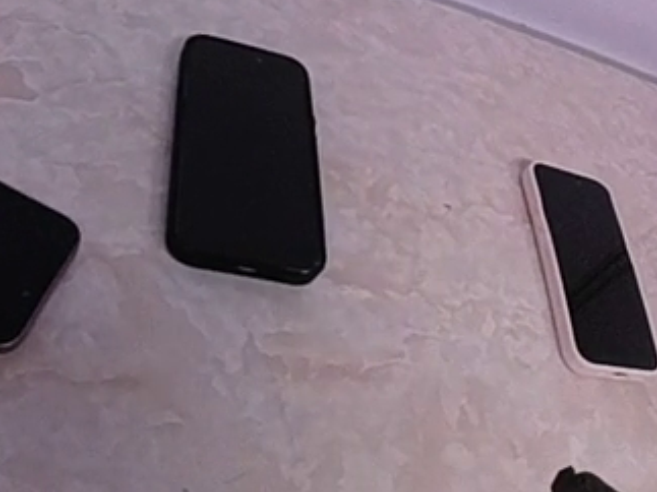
### Is point (566, 17) more in the foreground than point (377, 228)? Return JSON.
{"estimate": false}

### How distant is point (568, 364) from point (617, 476)? (in millimetres) Return JSON.
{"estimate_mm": 69}

### Looking at this photo, what's the depth of point (350, 112)? (in millimetres) Return JSON.
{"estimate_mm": 427}

### Checking: how far is point (171, 177) from my camera right now? (in millimetres) Return JSON.
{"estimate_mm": 332}

### Please estimate how far point (566, 17) lies from point (171, 177). (in millimetres) Return JSON.
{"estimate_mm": 457}

### Roughly how far is point (409, 358) from point (377, 228) in the actual scene? (in millimetres) Return JSON.
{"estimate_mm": 75}

### Report the depth value at point (568, 364). (in millimetres) Return JSON.
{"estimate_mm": 385}

### Need depth of point (409, 358) from the camera. (in millimetres) Return JSON.
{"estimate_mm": 343}

